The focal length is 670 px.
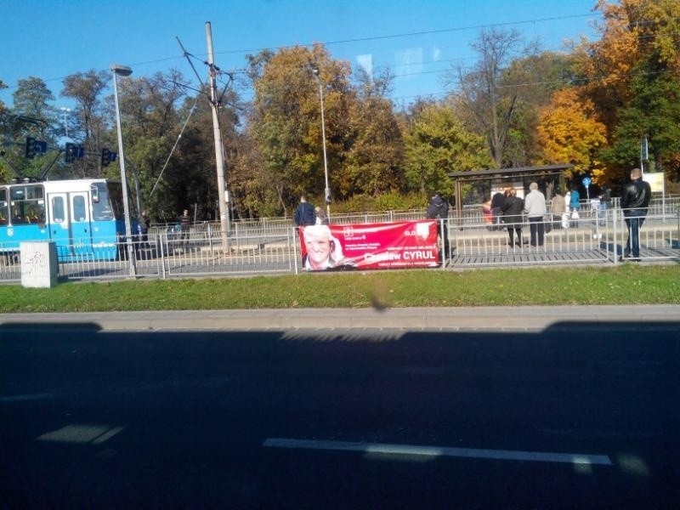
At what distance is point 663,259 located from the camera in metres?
14.1

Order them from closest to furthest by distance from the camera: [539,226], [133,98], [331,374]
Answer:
[331,374] < [539,226] < [133,98]

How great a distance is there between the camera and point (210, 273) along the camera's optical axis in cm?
1697

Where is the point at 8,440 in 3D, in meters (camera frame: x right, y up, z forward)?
(-2.97, -1.67, 6.05)

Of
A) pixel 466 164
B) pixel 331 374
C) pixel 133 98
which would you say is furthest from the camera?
pixel 133 98

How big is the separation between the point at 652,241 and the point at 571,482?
13.4 m

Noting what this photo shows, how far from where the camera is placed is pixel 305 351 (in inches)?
375

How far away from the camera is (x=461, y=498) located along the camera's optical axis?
4.47 meters

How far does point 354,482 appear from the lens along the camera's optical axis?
4.79 metres

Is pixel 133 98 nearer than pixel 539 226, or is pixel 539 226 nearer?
pixel 539 226

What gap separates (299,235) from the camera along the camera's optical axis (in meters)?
16.1

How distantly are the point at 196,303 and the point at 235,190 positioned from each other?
47875mm

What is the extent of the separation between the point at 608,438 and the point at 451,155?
43.5 m

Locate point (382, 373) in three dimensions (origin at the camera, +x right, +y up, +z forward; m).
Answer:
(0.51, -1.40, 7.93)

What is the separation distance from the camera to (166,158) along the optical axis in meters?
56.1

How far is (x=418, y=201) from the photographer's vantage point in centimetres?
4178

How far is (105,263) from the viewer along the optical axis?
17953 mm

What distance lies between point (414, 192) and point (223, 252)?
31944 mm

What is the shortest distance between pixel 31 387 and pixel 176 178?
176 feet

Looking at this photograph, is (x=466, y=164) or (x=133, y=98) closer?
(x=466, y=164)

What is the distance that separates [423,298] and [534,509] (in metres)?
8.27

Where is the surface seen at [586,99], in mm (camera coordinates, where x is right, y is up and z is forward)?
(19134, 12086, 52188)
